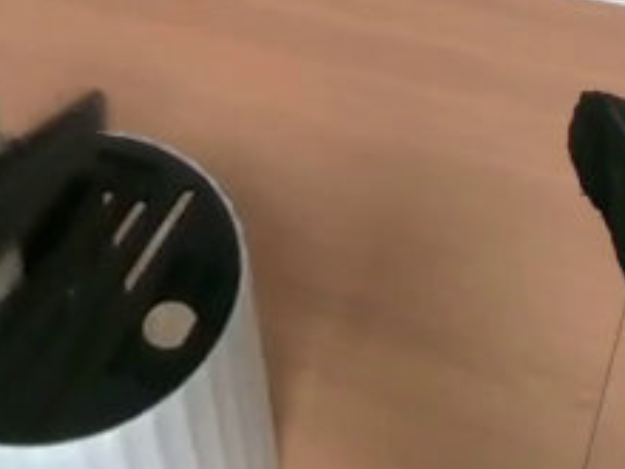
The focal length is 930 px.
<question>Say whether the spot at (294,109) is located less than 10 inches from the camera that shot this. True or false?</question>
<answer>False.</answer>
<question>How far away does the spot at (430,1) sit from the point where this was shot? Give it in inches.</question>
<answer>Depth: 31 inches.</answer>
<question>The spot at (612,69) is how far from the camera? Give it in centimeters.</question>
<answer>It's about 73 centimeters away.</answer>
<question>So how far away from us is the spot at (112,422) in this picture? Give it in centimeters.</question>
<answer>Somewhere near 32 centimeters.</answer>
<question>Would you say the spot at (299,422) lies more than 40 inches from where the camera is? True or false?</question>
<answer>False.</answer>
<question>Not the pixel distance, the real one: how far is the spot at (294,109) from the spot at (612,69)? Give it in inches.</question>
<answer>That's roughly 9 inches.</answer>
